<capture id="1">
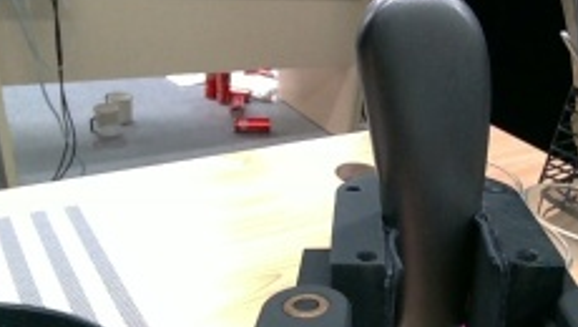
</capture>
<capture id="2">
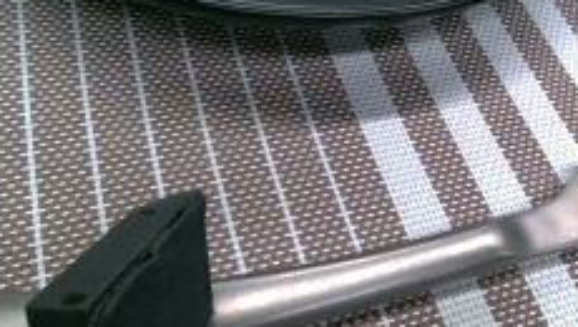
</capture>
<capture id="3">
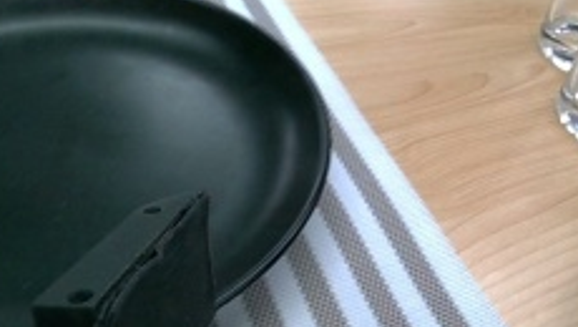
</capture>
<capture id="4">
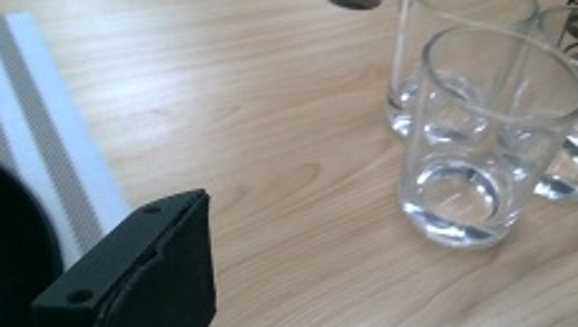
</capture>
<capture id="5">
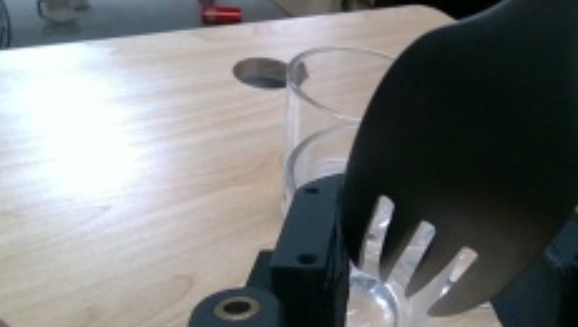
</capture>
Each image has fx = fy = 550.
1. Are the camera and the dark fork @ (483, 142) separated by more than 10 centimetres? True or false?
false
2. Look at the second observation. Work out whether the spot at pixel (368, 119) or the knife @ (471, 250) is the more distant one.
the spot at pixel (368, 119)
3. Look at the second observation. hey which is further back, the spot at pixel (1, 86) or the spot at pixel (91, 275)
the spot at pixel (1, 86)
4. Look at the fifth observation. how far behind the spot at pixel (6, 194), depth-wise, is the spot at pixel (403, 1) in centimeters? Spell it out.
one hundred twenty-three centimetres
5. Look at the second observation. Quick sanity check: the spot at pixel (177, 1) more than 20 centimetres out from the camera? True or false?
false
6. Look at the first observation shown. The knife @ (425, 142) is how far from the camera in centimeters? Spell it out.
eight centimetres
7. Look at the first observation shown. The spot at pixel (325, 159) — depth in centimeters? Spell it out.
fifty-five centimetres
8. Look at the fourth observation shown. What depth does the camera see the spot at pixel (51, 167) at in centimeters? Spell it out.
twenty-nine centimetres
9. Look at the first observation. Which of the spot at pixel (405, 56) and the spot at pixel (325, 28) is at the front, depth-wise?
the spot at pixel (405, 56)
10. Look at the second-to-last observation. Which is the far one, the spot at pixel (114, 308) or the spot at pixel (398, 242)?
the spot at pixel (398, 242)
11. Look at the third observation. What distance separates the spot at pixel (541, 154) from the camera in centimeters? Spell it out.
twenty-eight centimetres
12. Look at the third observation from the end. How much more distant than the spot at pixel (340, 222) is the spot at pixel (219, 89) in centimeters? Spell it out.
four centimetres
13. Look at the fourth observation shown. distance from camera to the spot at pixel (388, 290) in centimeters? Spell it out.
twenty-four centimetres
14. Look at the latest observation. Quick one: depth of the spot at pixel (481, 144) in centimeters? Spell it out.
seven centimetres
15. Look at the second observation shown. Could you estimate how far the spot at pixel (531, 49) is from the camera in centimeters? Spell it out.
sixteen centimetres
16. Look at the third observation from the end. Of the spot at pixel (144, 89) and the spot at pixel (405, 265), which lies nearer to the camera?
the spot at pixel (405, 265)
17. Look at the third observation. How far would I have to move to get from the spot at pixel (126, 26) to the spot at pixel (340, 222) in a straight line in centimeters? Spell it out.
fifteen centimetres
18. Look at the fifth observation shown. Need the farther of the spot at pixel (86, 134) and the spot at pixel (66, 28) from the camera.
the spot at pixel (66, 28)
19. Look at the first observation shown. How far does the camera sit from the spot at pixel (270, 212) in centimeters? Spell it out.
forty-six centimetres
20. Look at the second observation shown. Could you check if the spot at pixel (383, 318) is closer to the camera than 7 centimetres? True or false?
false
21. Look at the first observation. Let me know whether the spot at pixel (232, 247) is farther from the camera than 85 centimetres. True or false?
false
